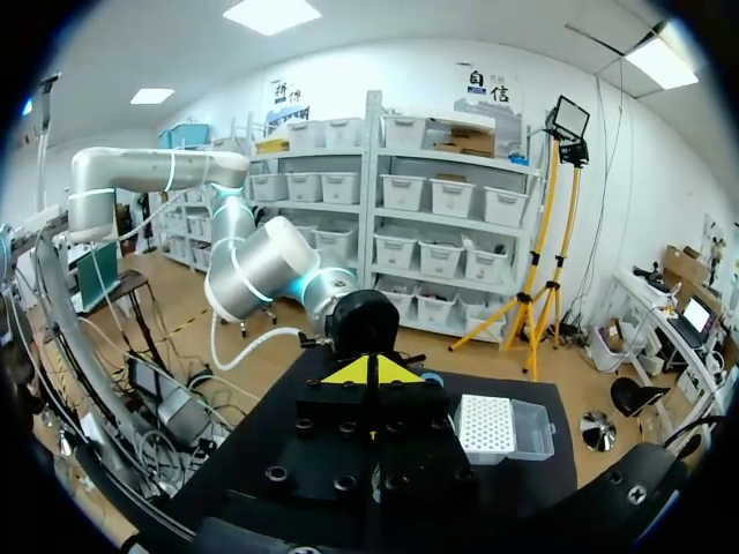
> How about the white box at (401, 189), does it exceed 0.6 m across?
no
